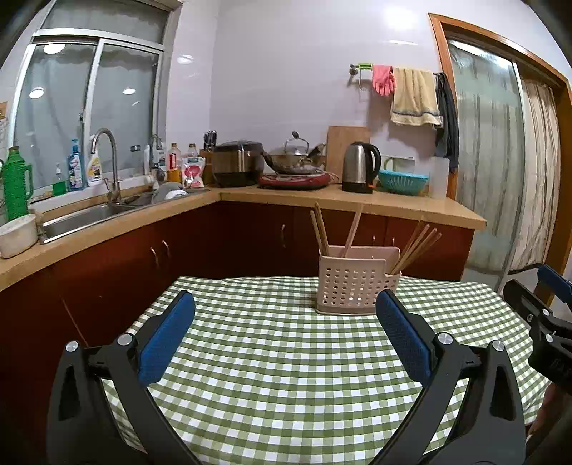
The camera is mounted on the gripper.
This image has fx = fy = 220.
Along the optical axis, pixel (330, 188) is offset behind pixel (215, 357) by 27.9 in.
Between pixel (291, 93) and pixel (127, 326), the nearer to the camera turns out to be pixel (127, 326).
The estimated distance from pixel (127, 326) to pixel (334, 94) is 61.3 in.
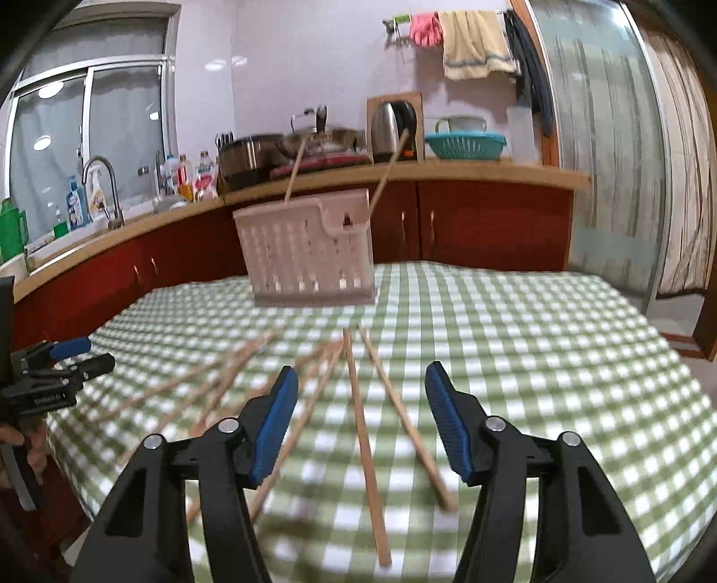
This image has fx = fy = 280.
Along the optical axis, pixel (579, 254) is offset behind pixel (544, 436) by 36.8 in.
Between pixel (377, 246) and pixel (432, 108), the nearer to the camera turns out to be pixel (377, 246).
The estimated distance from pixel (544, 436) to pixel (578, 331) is 6.8 in.
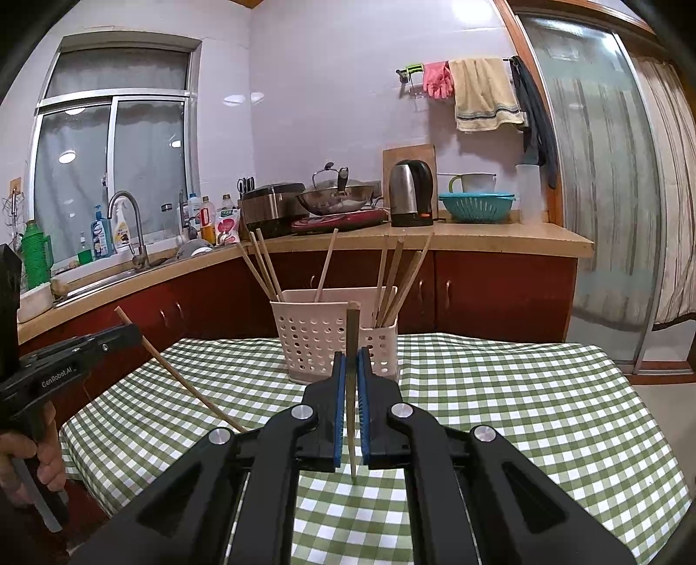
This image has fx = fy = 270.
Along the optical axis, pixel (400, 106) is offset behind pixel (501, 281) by 18.3 in.
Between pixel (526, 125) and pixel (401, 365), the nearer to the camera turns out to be pixel (401, 365).
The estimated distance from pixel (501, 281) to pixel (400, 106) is 39.1 in.
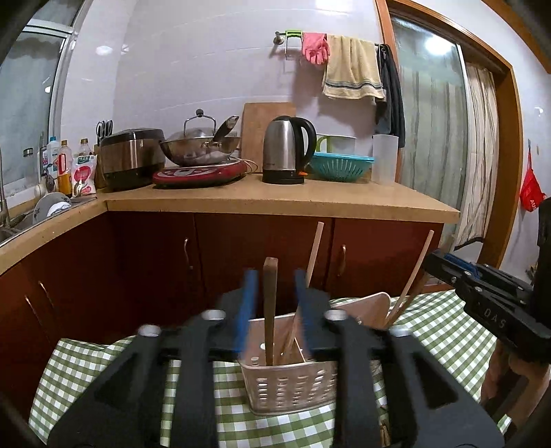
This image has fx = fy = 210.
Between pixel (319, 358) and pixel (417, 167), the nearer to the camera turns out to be pixel (319, 358).
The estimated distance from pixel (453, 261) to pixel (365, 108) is 39.9 in.
